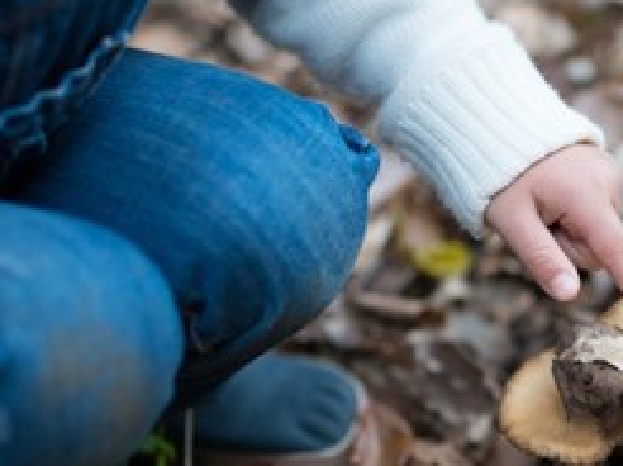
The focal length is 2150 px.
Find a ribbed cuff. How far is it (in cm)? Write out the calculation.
Position in the image: (479, 122)
Edges: (398, 150), (555, 94)
Apparent span = √((555 − 398)² + (150 − 94)²) = 167 px
Actual span ≈ 5.9 cm
Depth = focal length × actual span / apparent span = 2150 × 5.9 / 167 = 76.0 cm
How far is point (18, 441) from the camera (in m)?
0.628
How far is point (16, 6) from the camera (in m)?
0.639
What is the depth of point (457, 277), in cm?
96.6
